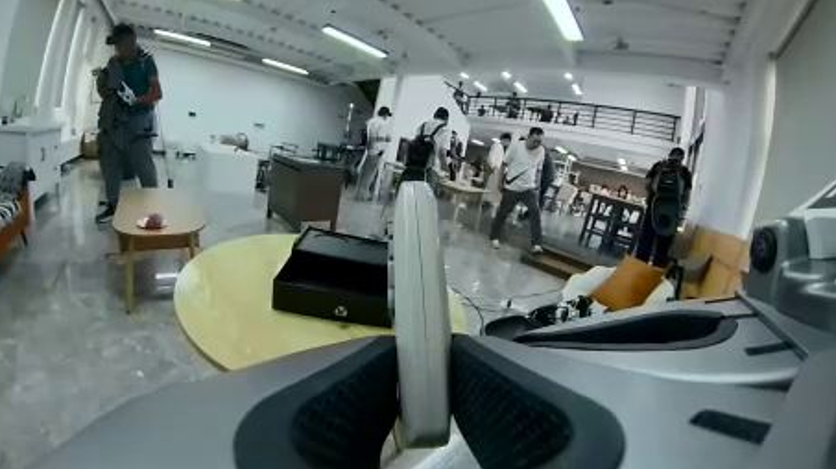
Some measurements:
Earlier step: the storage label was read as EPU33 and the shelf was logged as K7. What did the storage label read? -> The storage label read EPU33.
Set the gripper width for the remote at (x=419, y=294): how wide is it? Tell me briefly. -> Somewhere near 2.1 cm.
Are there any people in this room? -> Yes, several people.
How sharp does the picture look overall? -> Somewhat soft, with wide-angle distortion.
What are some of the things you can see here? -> People, tables, a black box, an orange cushion, ceiling lights and a railing.
